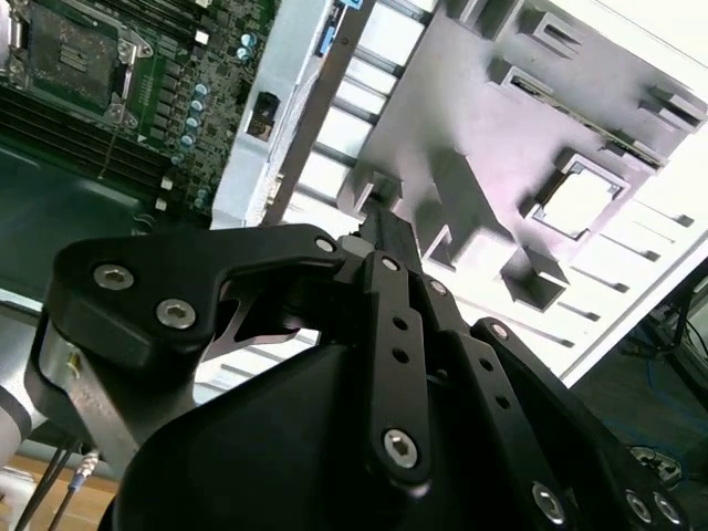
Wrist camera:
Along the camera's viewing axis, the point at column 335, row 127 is 35.1 cm out.
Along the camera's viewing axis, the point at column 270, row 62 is 17.1 cm out.
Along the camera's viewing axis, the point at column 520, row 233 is 38.8 cm out.
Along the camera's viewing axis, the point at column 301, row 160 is 34.8 cm out.
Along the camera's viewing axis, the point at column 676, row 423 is 171.4 cm out.
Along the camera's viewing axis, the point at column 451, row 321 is 11.5 cm out.
